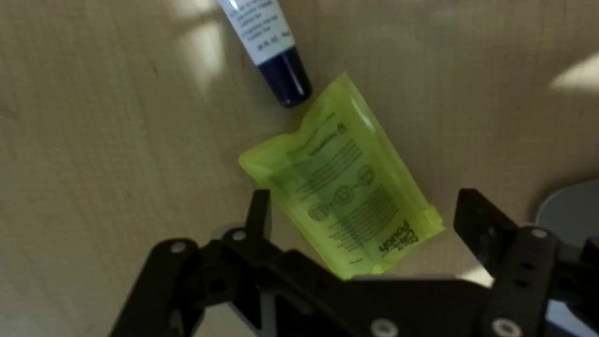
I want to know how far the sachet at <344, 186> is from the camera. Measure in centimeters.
16.0 cm

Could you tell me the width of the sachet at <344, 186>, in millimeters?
82 mm

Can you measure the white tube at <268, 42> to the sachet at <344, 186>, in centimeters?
7.1 cm

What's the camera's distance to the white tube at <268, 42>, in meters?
0.134 m

